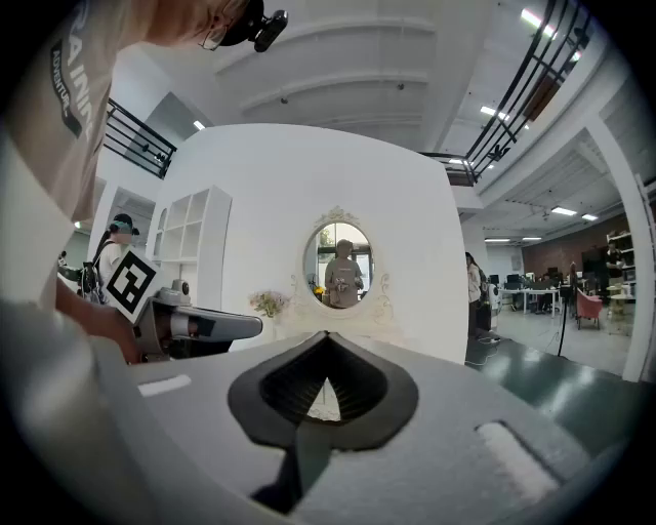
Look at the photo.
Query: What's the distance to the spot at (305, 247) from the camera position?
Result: 1025 mm
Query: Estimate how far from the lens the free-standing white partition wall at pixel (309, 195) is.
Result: 1118 mm
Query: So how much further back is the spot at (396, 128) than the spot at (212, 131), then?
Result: 1890 mm
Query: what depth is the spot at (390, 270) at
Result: 928 mm
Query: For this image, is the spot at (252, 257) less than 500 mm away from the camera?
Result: No
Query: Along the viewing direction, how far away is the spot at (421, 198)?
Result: 957 mm
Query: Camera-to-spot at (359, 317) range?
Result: 883 mm
